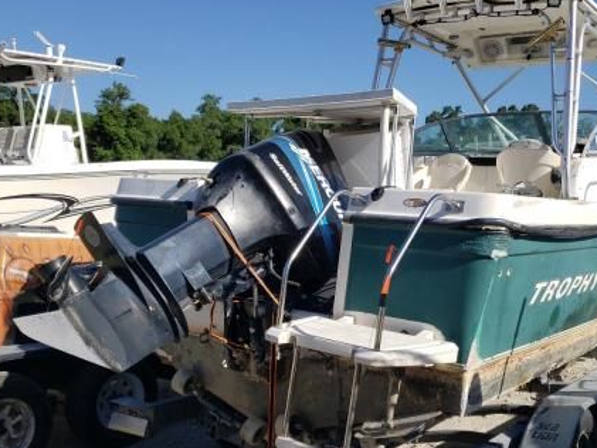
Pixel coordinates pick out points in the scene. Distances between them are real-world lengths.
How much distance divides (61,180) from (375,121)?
5826mm

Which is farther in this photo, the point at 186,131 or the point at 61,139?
the point at 186,131

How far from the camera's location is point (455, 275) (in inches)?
140

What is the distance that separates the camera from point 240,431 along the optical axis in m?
4.19

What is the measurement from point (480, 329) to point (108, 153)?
1978 centimetres

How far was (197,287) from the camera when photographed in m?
3.80

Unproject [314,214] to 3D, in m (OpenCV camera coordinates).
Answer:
(0.09, -0.05, 4.33)

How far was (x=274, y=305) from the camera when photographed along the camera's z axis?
406 centimetres

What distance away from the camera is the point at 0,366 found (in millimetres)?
5108

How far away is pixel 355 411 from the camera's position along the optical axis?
148 inches

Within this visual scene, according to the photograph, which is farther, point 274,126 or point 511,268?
point 274,126

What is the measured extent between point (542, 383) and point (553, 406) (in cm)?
101

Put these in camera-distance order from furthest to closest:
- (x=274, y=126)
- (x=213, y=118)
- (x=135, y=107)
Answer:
(x=213, y=118) → (x=135, y=107) → (x=274, y=126)

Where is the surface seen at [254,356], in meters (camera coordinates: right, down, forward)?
(-0.24, 0.73, 4.07)

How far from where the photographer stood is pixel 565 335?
189 inches

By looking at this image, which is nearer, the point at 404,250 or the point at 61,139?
the point at 404,250

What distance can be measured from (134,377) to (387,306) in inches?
109

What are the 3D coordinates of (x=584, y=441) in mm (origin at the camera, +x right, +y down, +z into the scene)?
(1730, 1314, 4338)

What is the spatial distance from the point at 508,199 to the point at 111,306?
1979mm

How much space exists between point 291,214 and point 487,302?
1.24 metres

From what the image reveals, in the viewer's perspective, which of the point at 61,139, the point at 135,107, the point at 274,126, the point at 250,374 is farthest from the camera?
the point at 135,107

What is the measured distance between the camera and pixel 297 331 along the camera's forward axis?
3.65m

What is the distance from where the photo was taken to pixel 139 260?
12.1 feet
